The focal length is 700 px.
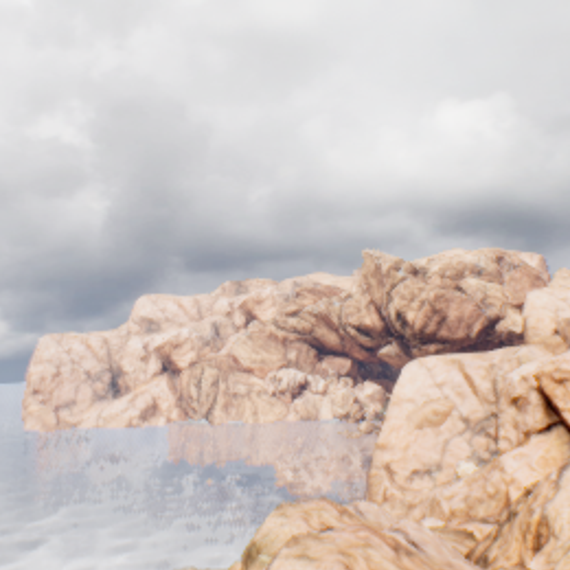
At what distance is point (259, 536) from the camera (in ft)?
197

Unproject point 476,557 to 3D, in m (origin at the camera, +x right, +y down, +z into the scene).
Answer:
(10.82, 15.53, 46.51)

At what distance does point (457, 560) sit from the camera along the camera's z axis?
42740mm

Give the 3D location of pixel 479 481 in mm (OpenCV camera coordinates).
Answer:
(20578, 20653, 85614)

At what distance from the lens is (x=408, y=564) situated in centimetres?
3805

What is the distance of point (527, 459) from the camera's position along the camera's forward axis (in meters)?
82.6

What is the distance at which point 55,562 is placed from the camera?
8223 centimetres

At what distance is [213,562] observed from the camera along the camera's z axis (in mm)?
81512

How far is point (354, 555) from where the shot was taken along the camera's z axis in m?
36.4

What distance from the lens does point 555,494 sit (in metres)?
40.0

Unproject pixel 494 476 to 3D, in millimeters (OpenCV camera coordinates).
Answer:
(21528, 19477, 82844)

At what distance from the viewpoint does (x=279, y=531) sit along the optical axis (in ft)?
195
